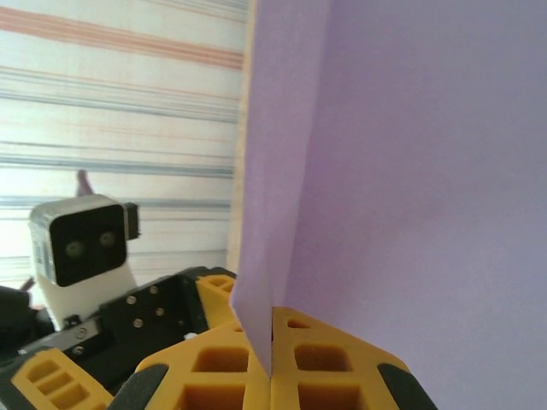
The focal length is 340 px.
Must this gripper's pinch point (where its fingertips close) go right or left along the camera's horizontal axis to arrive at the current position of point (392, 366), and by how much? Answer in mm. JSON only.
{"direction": "right", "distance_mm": 22}

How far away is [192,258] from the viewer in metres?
0.733

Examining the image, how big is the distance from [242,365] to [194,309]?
0.166 m

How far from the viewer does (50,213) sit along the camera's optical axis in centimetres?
17.0

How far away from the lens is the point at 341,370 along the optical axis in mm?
71

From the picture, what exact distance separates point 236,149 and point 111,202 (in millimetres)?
510

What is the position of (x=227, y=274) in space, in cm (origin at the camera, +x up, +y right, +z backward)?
(-4.9, -3.0, -23.1)

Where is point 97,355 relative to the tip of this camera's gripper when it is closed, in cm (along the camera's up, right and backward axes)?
(-5.2, -9.8, -9.3)

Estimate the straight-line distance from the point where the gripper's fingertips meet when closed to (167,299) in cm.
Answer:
15.0

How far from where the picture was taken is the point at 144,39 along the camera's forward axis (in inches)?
22.78

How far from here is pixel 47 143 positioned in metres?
0.578

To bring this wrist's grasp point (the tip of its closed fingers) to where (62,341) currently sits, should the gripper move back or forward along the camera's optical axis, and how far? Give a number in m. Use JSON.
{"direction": "forward", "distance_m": 0.087}

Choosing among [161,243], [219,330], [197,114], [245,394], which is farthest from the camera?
[161,243]

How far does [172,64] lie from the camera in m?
0.604

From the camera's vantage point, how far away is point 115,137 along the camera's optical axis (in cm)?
61.1

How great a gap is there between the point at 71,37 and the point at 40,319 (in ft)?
1.638

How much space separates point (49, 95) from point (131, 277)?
498 mm

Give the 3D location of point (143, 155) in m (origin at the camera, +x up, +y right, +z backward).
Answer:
(0.089, -0.243, -0.636)

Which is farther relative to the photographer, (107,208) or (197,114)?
(197,114)

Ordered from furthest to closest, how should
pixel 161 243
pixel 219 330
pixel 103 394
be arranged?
pixel 161 243 > pixel 103 394 > pixel 219 330

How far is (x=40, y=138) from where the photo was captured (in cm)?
57.3

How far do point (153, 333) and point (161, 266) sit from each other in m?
0.530

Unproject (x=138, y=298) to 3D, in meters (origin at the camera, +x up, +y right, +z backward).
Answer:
(-0.059, -0.082, -0.208)

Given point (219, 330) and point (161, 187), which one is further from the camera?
point (161, 187)

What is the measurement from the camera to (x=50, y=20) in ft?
1.736

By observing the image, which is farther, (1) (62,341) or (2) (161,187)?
(2) (161,187)

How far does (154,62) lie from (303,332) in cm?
62.6
